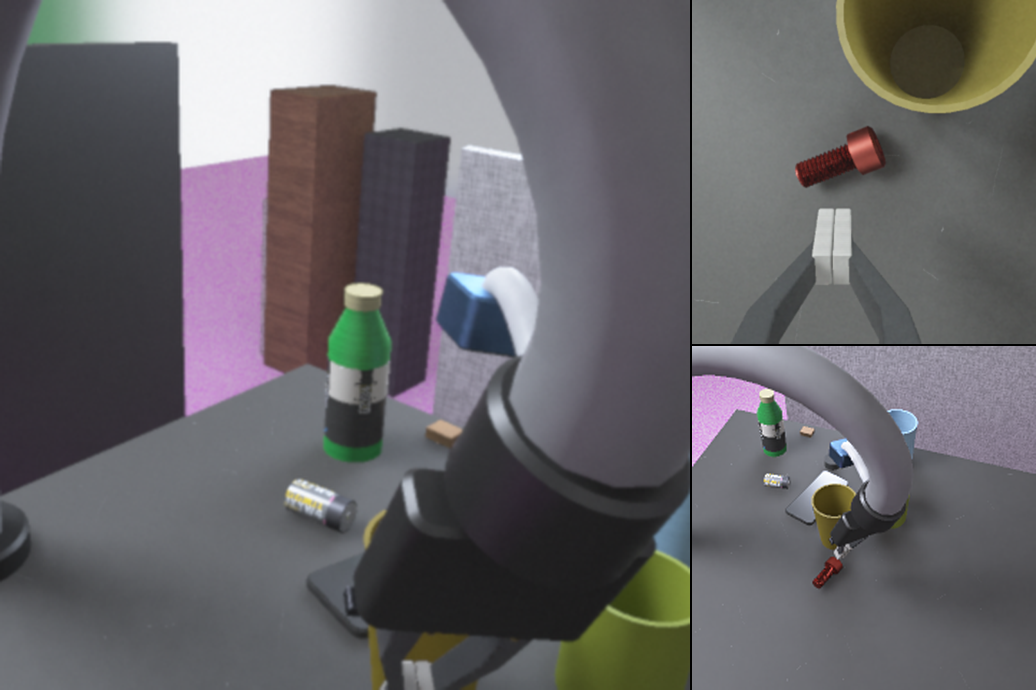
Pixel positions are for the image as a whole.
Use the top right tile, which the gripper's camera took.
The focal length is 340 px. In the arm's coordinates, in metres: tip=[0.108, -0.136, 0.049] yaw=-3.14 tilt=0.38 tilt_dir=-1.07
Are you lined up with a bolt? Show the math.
Bolt: pixel (844, 158)
Spot straight below the gripper: (862, 189)
Offset right in the picture ≈ -0.008 m
Offset up in the picture ≈ 0.025 m
Picture right, in the arm's axes = (cos(yaw), sin(yaw)) = (cos(-3.14), sin(-3.14)) = (-1.000, -0.002)
Picture up, in the arm's axes = (-sin(yaw), cos(yaw)) = (0.002, -1.000)
Move = offset right × picture right + offset up × picture up = -0.008 × (-1.000, -0.002) + 0.025 × (0.002, -1.000) = (0.008, -0.025) m
Goal = tip + move = (0.108, -0.136) + (0.008, -0.025) = (0.116, -0.161) m
Length of the move = √(0.008² + (-0.025)²) = 0.026 m
Lined up (within 0.02 m)? 0.026 ≥ 0.02, so no
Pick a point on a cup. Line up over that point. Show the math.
Cup: pixel (945, 4)
Spot straight below the gripper: (862, 189)
Offset right in the picture ≈ 0.056 m
Offset up in the picture ≈ 0.119 m
Picture right, in the arm's axes = (cos(yaw), sin(yaw)) = (cos(-3.14), sin(-3.14)) = (-1.000, -0.002)
Picture up, in the arm's axes = (-sin(yaw), cos(yaw)) = (0.002, -1.000)
Move = offset right × picture right + offset up × picture up = 0.056 × (-1.000, -0.002) + 0.119 × (0.002, -1.000) = (-0.056, -0.119) m
Goal = tip + move = (0.108, -0.136) + (-0.056, -0.119) = (0.052, -0.255) m
Length of the move = √((-0.056)² + (-0.119)²) = 0.132 m
Already lined up (within 0.02 m)? 0.132 ≥ 0.02, so no
